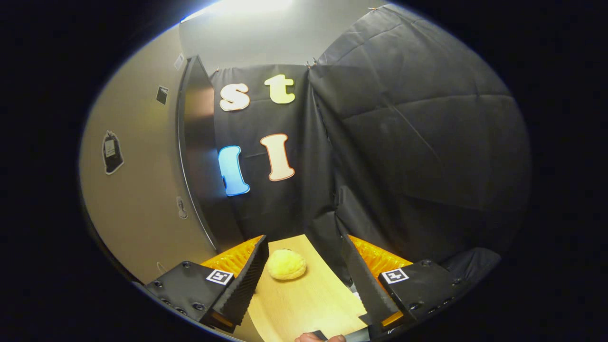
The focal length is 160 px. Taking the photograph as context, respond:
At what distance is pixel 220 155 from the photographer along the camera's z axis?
73.1 centimetres

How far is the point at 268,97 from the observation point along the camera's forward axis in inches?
33.36

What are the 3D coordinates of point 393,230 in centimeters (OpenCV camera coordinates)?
(39.1, 27.8, 55.4)

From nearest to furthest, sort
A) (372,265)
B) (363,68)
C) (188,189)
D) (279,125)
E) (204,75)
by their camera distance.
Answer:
1. (372,265)
2. (188,189)
3. (204,75)
4. (363,68)
5. (279,125)

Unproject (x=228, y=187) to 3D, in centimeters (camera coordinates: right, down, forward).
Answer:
(-41.6, 8.1, 75.8)

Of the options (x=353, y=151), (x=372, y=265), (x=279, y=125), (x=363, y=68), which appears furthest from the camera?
(x=279, y=125)

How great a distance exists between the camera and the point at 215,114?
70.8 centimetres

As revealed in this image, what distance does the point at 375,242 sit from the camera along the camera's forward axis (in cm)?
64.9

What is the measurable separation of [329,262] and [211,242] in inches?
37.42

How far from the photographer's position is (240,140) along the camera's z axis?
0.80 m

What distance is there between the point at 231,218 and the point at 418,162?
2.377ft

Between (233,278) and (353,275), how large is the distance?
0.09 meters

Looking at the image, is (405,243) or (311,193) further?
(311,193)

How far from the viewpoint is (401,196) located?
0.49 m

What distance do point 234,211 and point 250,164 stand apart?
1.070 ft

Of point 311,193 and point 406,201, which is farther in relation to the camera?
point 311,193

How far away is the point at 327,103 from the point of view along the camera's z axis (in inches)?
30.92

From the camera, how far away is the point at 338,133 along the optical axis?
0.78 meters

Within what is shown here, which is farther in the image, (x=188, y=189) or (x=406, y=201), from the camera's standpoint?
(x=406, y=201)

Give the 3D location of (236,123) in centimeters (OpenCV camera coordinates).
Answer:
(-39.9, -34.1, 77.9)

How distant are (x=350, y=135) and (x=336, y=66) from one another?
0.46 meters

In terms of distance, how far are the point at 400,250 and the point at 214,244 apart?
72.5cm

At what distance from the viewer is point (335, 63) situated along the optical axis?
0.62 m
